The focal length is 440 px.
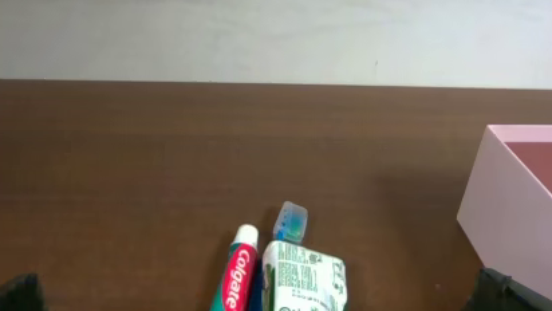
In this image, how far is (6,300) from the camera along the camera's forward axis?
7.9cm

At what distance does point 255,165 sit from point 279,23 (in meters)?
0.230

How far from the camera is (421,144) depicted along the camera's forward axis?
490mm

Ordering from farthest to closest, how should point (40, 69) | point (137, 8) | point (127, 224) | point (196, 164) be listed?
point (40, 69) > point (137, 8) > point (196, 164) > point (127, 224)

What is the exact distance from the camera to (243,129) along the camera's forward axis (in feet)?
1.664

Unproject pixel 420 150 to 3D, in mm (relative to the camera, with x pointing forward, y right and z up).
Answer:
(478, 156, 5)

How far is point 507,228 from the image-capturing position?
0.308m

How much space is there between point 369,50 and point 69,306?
0.477m

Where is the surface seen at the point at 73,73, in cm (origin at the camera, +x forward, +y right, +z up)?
(61.1, -29.3, 11.9)

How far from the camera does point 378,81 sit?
62.5 cm

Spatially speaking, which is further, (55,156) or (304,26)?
(304,26)

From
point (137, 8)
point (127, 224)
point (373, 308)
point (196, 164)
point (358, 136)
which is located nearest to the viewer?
point (373, 308)

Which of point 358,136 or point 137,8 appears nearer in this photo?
point 358,136

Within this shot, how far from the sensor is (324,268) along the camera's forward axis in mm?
282

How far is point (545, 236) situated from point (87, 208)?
346 millimetres

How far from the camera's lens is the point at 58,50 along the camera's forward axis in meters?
0.592

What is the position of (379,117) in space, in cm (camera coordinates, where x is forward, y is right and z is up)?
(54.6, 12.9, 4.8)

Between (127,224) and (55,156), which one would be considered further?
(55,156)

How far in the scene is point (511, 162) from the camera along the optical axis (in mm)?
301

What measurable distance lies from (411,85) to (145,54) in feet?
1.252

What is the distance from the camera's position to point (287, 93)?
0.597 meters

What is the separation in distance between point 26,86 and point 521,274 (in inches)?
24.41

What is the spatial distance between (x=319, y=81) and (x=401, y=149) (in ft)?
0.624
